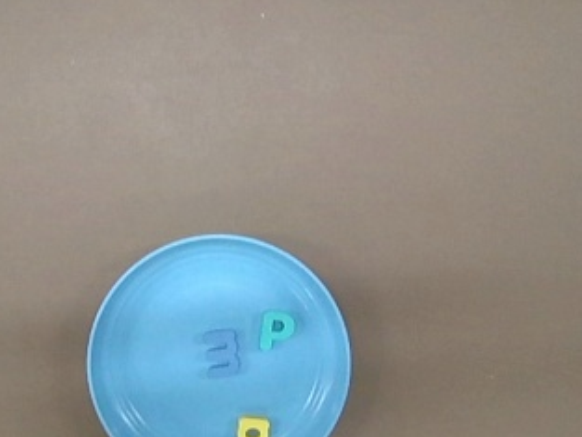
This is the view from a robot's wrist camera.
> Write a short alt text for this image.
Colourful toy letters on a blue plate against a brown surface.
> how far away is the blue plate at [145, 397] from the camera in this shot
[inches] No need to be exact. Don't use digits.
Twenty-two inches.
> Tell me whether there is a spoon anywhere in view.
No, there isn't a spoon.
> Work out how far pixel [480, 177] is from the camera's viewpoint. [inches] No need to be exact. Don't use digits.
Twenty-three inches.
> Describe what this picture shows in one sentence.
A round blue plate holding a few colourful letter-shaped pieces sits on a plain brown surface, partly cut off by the bottom edge of the picture.
